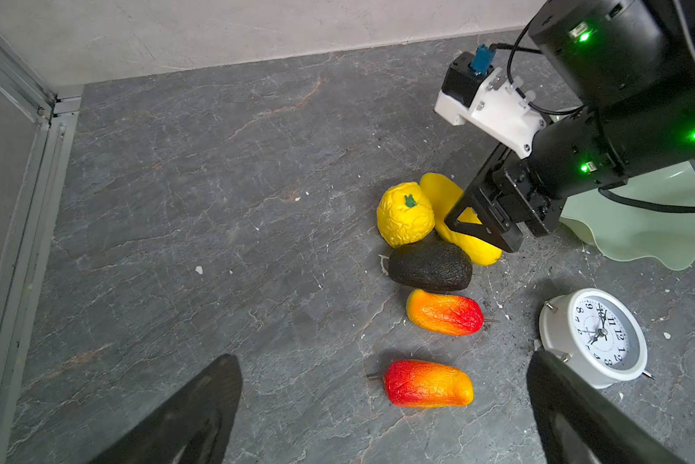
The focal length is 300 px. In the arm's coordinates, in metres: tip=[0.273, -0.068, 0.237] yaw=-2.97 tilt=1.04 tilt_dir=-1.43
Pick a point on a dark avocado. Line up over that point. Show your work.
Dark avocado: at (431, 266)
Going straight down, the gripper lands at: (367, 401)
Offset right in the picture ≈ 0.063 m
Offset up in the picture ≈ 0.112 m
Picture right, in the arm's axes = (cos(yaw), sin(yaw)) = (cos(-2.97), sin(-2.97)) = (-0.985, -0.171)
Picture up, in the arm's axes = (-sin(yaw), cos(yaw)) = (0.171, -0.985)
Move = offset right * picture right + offset up * picture up = 0.063 * (-0.985, -0.171) + 0.112 * (0.171, -0.985) = (-0.043, -0.121) m
New position = tip + move = (0.273, -0.068) + (-0.043, -0.121) = (0.230, -0.189) m
Length of the move = sqrt((-0.043)^2 + (-0.121)^2) = 0.128 m
Lined up already (within 0.02 m)? 0.128 >= 0.02, so no
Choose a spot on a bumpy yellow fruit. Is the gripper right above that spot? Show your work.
Bumpy yellow fruit: at (404, 212)
Going straight down, the gripper lands at: (367, 401)
Offset right in the picture ≈ 0.035 m
Offset up in the picture ≈ 0.161 m
Picture right, in the arm's axes = (cos(yaw), sin(yaw)) = (cos(-2.97), sin(-2.97)) = (-0.985, -0.171)
Picture up, in the arm's axes = (-sin(yaw), cos(yaw)) = (0.171, -0.985)
Move = offset right * picture right + offset up * picture up = 0.035 * (-0.985, -0.171) + 0.161 * (0.171, -0.985) = (-0.007, -0.165) m
New position = tip + move = (0.273, -0.068) + (-0.007, -0.165) = (0.266, -0.233) m
Length of the move = sqrt((-0.007)^2 + (-0.165)^2) = 0.165 m
Lined up (within 0.02 m)? 0.165 >= 0.02, so no
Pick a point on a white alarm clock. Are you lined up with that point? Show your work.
White alarm clock: at (591, 331)
Going straight down, the gripper lands at: (367, 401)
Offset right in the picture ≈ 0.221 m
Offset up in the picture ≈ 0.054 m
Picture right, in the arm's axes = (cos(yaw), sin(yaw)) = (cos(-2.97), sin(-2.97)) = (-0.985, -0.171)
Picture up, in the arm's axes = (-sin(yaw), cos(yaw)) = (0.171, -0.985)
Move = offset right * picture right + offset up * picture up = 0.221 * (-0.985, -0.171) + 0.054 * (0.171, -0.985) = (-0.208, -0.091) m
New position = tip + move = (0.273, -0.068) + (-0.208, -0.091) = (0.065, -0.159) m
Length of the move = sqrt((-0.208)^2 + (-0.091)^2) = 0.227 m
Lined up (within 0.02 m)? 0.227 >= 0.02, so no
